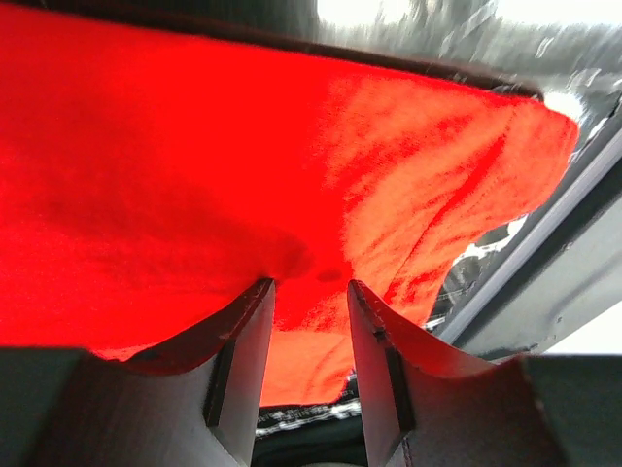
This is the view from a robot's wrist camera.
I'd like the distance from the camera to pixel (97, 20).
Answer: It's 72 millimetres away.
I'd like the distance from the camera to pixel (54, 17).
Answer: It's 68 millimetres away.
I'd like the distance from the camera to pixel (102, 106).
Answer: It's 82 millimetres away.
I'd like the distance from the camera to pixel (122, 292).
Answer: It's 126 millimetres away.
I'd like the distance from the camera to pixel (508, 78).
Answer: It's 101 millimetres away.
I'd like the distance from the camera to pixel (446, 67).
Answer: It's 94 millimetres away.
